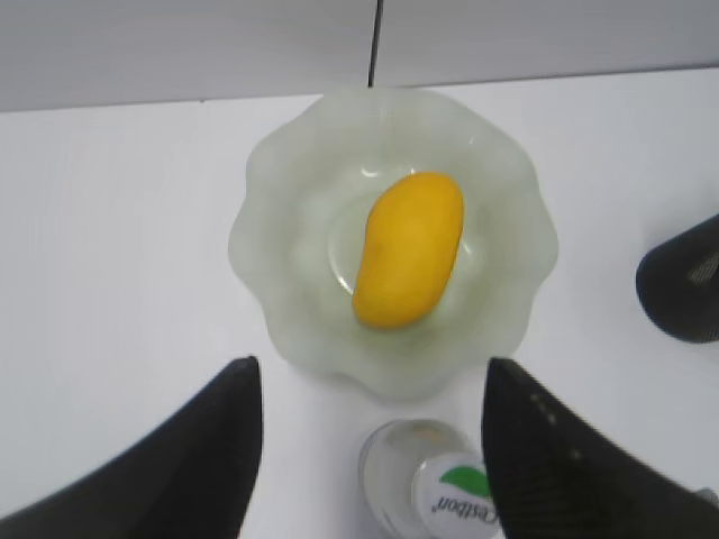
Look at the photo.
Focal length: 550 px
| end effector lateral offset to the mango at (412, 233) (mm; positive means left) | -30 |
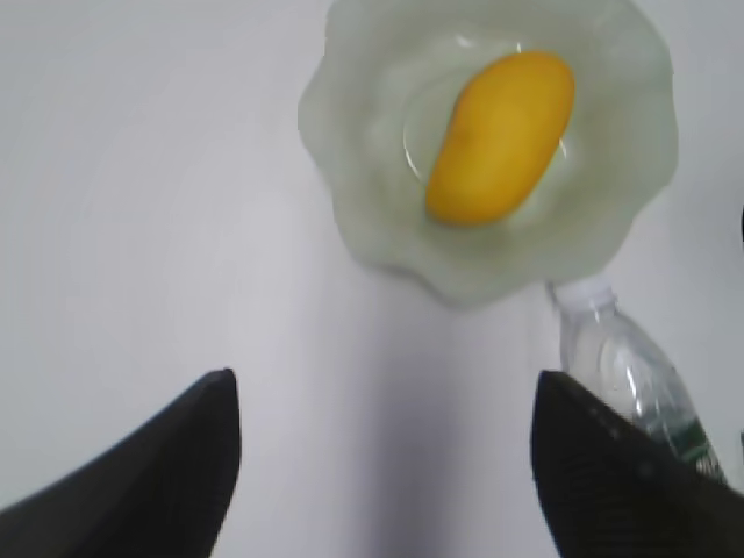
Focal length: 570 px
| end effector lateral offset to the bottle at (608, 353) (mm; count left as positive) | -129 |
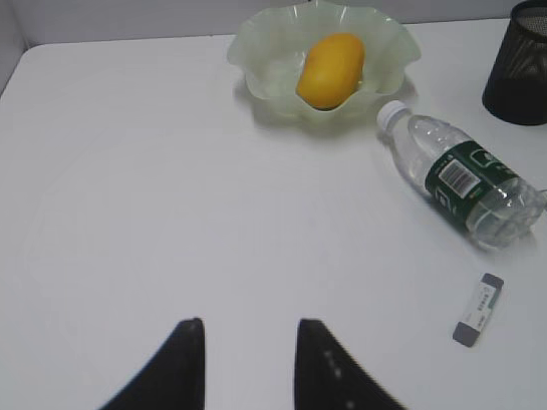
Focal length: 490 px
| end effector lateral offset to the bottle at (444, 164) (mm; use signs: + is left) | -174 |
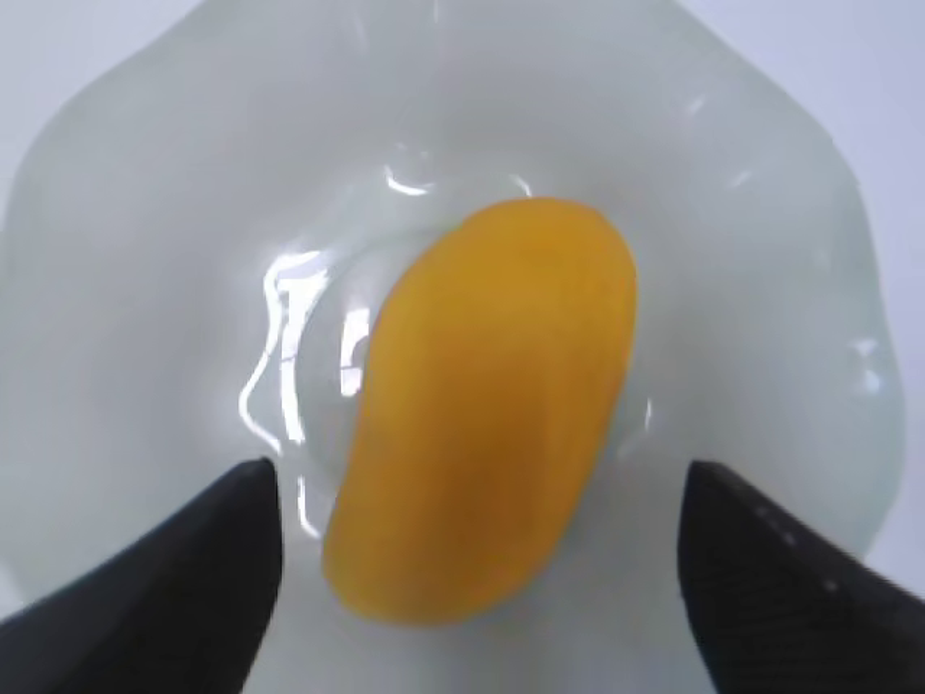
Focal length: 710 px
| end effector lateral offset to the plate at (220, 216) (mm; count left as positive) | +67 |
